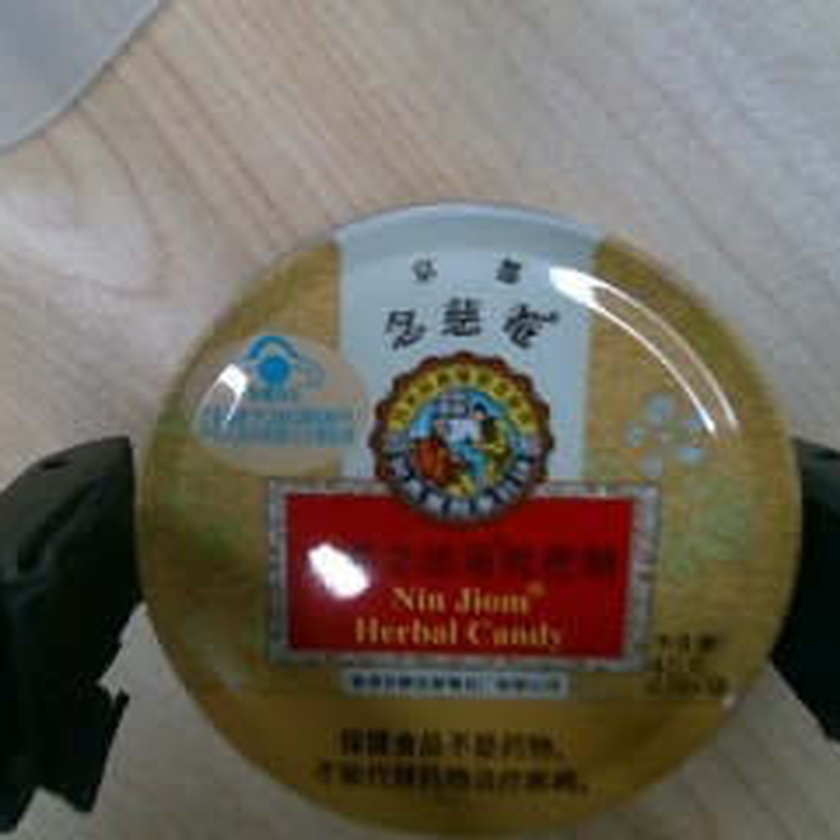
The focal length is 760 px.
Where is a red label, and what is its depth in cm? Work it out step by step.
Location: (509, 586)
Endpoints: (285, 573), (628, 581)
Span in pixels = √((628 − 285)² + (581 − 573)²) = 343 px
Physical span ≈ 3.6 cm
Depth = focal length × physical span / span in pixels = 760 × 3.6 / 343 = 8.0 cm
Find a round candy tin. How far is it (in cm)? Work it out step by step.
Location: (474, 495)
Endpoints: (141, 518), (796, 518)
Span in pixels = 796 − 141 = 655 px
Physical span ≈ 6.0 cm
Depth = focal length × physical span / span in pixels = 760 × 6.0 / 655 = 7.0 cm
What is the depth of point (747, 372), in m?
0.070
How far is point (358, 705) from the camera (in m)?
0.082
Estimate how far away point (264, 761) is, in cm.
8.4
